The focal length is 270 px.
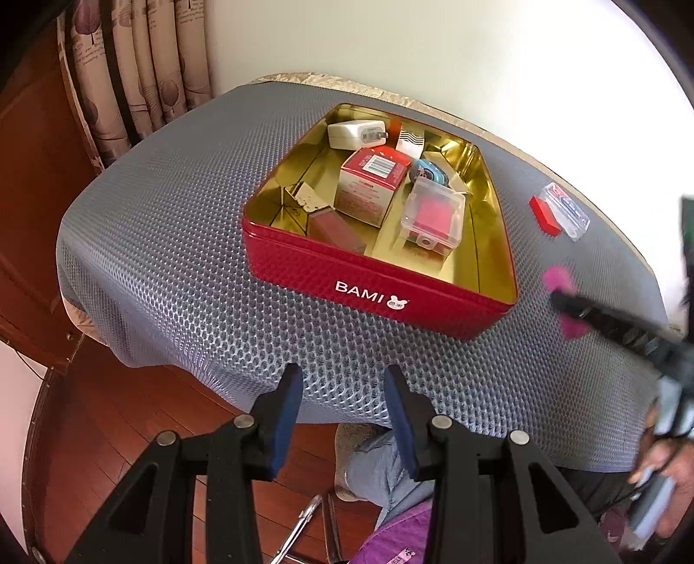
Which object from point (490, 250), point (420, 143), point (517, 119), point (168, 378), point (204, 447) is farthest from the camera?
point (168, 378)

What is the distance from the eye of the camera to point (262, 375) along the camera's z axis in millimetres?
164

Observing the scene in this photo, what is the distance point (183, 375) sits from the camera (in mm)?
692

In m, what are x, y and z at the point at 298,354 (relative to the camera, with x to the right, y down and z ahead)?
(-0.028, 0.035, 0.164)

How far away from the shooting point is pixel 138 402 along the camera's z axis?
62.0 centimetres

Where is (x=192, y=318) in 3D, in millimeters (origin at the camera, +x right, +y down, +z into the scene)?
(-107, 14, 168)

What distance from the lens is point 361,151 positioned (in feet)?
0.650

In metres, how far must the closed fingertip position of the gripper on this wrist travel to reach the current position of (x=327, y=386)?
0.036

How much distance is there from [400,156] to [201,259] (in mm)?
221

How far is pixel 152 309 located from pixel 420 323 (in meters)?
0.205

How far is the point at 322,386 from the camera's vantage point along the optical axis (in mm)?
160

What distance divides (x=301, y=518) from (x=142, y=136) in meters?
1.080

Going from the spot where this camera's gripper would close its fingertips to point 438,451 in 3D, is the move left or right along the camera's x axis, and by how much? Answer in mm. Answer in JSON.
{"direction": "right", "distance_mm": 27}

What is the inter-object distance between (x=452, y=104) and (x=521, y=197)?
11.90 inches

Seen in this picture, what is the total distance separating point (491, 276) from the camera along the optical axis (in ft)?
0.576

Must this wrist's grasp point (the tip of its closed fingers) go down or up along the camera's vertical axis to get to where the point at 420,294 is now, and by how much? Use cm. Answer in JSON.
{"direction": "up", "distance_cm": 3.7}

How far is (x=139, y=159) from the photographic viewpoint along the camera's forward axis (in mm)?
254

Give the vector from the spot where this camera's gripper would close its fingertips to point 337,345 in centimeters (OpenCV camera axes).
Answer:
(-0.4, -0.5, 3.8)

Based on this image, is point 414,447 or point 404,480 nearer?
point 414,447

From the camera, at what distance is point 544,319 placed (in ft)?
0.664

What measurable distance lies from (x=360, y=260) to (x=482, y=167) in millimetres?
199

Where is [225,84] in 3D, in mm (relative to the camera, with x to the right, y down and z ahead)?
(-346, -628, 537)

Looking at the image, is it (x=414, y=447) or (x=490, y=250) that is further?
(x=490, y=250)

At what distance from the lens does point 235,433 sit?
6.8 centimetres

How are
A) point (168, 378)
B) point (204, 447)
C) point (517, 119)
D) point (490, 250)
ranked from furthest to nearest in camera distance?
point (168, 378), point (517, 119), point (490, 250), point (204, 447)

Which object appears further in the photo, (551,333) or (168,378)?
(168,378)

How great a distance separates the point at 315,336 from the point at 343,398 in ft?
0.145
